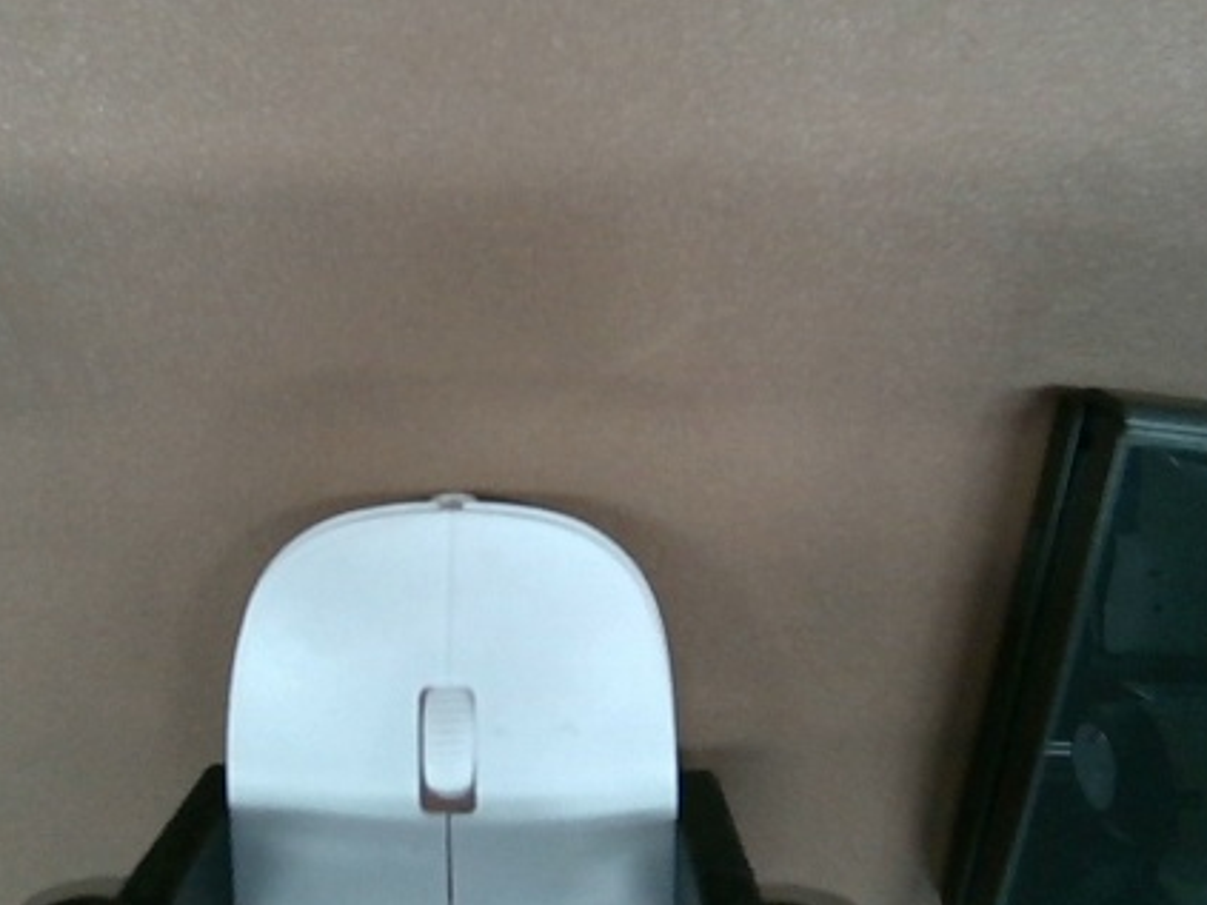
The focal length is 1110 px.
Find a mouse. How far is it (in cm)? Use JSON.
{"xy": [452, 715], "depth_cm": 13.7}
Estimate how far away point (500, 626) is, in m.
0.137
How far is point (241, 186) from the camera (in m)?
0.136
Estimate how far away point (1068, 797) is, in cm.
14.1
